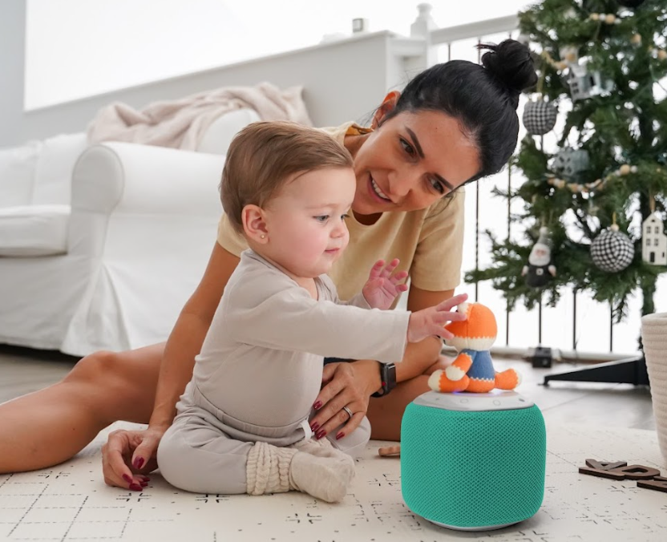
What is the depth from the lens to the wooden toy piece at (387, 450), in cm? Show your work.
Edges: (378, 451), (400, 451)
Physical size across the view ≈ 3.8 cm
Apparent size = 400 − 378 = 22 px
Focal length ≈ 720 px
Depth = focal length × physical size / apparent size = 720 × 3.8 / 22 = 124.4 cm
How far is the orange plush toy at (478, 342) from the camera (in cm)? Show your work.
Edges: (428, 379), (519, 379)
Physical size across the view ≈ 11.4 cm
Apparent size = 519 − 428 = 91 px
Depth = focal length × physical size / apparent size = 720 × 11.4 / 91 = 90.2 cm
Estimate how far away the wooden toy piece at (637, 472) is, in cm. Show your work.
Edges: (618, 471), (657, 469)
Physical size across the view ≈ 6.2 cm
Apparent size = √((657 − 618)² + (471 − 469)²) = 39 px
Depth = focal length × physical size / apparent size = 720 × 6.2 / 39 = 114.5 cm
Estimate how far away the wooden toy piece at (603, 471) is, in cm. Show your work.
Edges: (578, 469), (625, 475)
Physical size across the view ≈ 7.7 cm
Apparent size = √((625 − 578)² + (475 − 469)²) = 47 px
Depth = focal length × physical size / apparent size = 720 × 7.7 / 47 = 118.0 cm
